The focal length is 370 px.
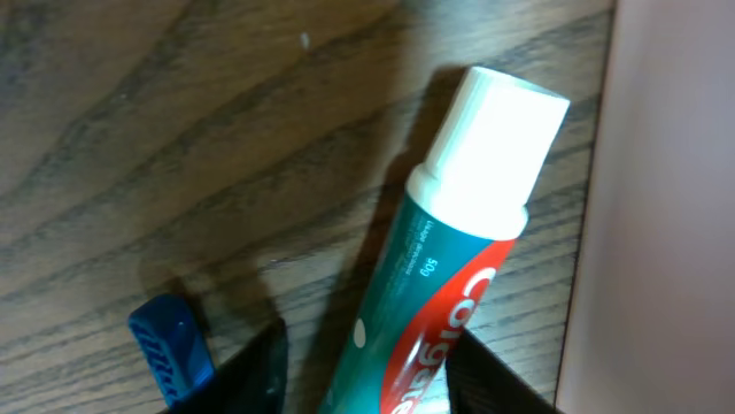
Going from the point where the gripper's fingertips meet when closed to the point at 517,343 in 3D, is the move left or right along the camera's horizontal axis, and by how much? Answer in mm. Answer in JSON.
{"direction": "right", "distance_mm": 43}

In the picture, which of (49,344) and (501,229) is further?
(49,344)

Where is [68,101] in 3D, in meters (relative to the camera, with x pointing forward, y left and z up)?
(0.068, 0.055, 0.020)

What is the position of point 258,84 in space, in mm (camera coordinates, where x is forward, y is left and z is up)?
(68, 20, 23)

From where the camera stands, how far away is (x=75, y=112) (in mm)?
68

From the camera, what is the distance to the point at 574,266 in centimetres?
9.3

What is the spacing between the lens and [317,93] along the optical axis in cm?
7.0

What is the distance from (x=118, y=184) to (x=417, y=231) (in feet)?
0.201

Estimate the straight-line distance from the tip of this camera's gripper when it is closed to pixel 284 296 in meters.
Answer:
0.024

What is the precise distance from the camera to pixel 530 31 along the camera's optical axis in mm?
67

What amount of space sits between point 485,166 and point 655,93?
36 millimetres

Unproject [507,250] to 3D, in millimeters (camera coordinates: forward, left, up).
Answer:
(68, -25, -8)

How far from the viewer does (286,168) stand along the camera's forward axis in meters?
0.076

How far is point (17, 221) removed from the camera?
0.078 m

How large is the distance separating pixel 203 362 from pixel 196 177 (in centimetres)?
4.7

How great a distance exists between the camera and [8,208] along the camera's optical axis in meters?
0.077

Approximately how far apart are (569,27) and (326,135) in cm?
4.9

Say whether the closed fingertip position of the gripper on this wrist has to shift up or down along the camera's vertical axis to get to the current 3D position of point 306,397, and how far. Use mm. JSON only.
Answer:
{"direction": "down", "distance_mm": 23}

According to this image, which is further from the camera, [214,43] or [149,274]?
[149,274]

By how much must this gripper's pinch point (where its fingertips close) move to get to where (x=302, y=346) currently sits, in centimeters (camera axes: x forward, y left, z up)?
(0.5, 1.7, -0.4)

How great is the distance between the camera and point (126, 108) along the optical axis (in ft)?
0.226

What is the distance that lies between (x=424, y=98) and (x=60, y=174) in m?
0.074

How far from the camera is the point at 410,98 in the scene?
0.234 ft

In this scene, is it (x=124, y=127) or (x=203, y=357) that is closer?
(x=124, y=127)

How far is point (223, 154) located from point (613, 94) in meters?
0.078
